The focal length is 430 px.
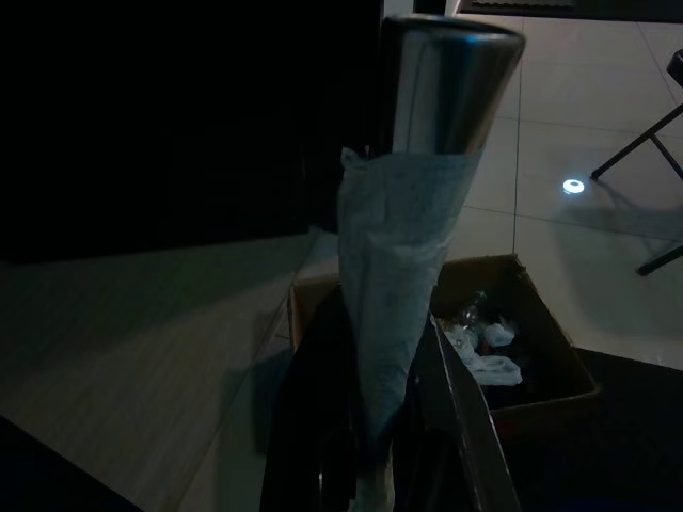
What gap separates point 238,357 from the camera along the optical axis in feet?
3.046

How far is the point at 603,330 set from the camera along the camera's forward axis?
0.938 metres

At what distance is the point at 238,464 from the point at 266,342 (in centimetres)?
25.3

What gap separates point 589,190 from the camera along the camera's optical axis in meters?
1.269

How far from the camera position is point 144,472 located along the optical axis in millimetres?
786

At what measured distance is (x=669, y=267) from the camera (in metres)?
1.048

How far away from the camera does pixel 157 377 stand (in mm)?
902

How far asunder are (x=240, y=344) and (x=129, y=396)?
243 mm

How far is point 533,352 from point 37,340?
1064 millimetres

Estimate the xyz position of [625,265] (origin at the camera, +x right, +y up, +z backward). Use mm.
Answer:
(721, -17, -1062)

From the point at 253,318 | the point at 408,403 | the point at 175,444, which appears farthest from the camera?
the point at 253,318

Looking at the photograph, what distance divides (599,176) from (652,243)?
0.973 ft

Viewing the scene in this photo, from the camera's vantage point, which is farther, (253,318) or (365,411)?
(253,318)

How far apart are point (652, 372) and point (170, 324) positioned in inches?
40.94

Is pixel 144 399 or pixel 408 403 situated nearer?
pixel 408 403

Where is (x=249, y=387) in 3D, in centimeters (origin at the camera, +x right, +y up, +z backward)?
(-18.6, -26.8, -88.3)

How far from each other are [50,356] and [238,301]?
420 millimetres

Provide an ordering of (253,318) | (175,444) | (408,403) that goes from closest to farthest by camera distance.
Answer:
(408,403) < (175,444) < (253,318)

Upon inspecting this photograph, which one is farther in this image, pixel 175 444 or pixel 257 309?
pixel 257 309

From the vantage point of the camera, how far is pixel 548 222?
3.888ft

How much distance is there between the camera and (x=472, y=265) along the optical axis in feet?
2.774

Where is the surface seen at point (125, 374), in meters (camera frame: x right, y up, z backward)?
(-0.455, -0.249, -0.906)

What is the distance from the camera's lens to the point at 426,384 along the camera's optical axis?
6.8cm
